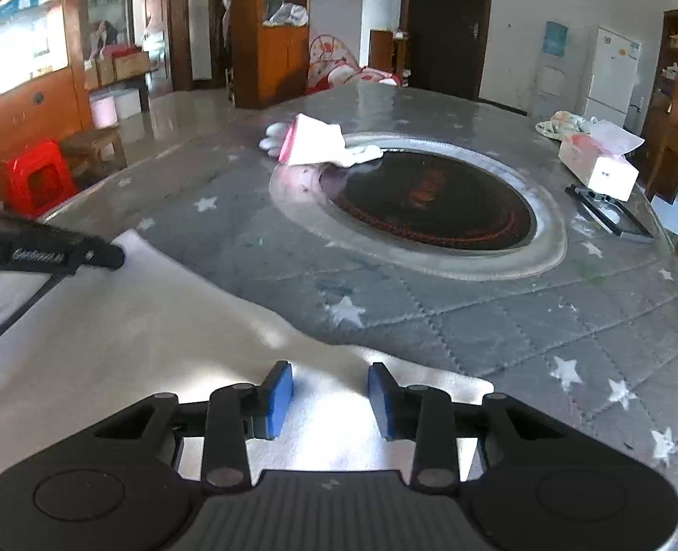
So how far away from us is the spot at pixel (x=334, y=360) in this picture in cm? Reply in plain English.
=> It's about 16.0 centimetres away.
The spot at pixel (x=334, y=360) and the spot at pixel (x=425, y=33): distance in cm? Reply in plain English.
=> Close to 460.3 centimetres.
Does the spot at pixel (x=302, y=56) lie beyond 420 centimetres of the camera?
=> No
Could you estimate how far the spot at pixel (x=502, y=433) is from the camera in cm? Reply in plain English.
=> Looks like 6.4 centimetres.
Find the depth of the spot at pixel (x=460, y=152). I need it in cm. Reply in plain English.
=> Depth: 46.3 centimetres.
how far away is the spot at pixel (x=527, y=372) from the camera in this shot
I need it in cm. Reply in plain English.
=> Close to 18.3 centimetres.
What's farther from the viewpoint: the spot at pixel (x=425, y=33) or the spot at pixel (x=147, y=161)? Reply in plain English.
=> That would be the spot at pixel (x=425, y=33).
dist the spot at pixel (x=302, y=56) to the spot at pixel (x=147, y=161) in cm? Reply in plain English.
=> The distance is about 354.7 centimetres.
